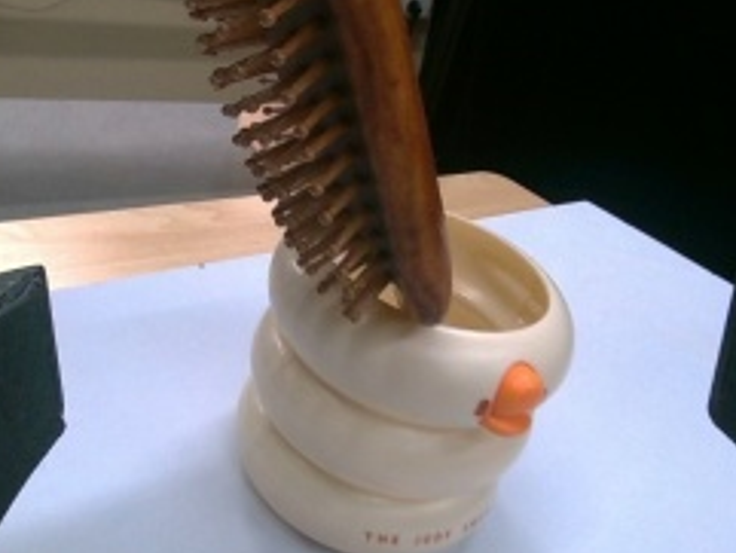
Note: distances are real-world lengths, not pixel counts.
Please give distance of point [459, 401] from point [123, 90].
57.3 inches
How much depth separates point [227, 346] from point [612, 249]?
8.8 inches
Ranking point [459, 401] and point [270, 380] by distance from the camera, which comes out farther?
Point [270, 380]
